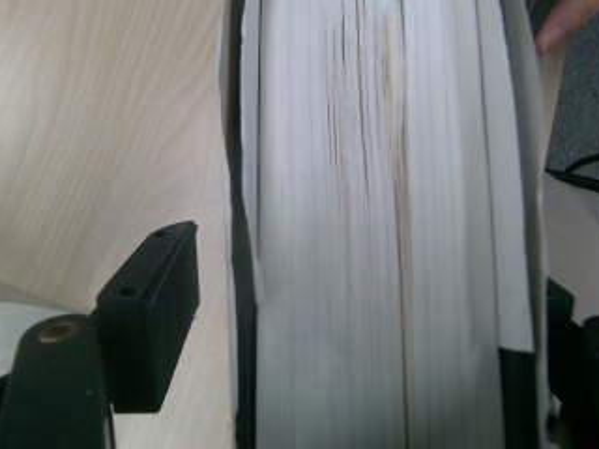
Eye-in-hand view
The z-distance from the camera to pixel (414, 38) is 3.4 inches.
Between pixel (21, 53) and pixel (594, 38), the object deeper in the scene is pixel (594, 38).
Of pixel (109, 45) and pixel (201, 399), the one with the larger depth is pixel (109, 45).
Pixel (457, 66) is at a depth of 3.4 inches.
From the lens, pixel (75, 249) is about 10.5 inches away.
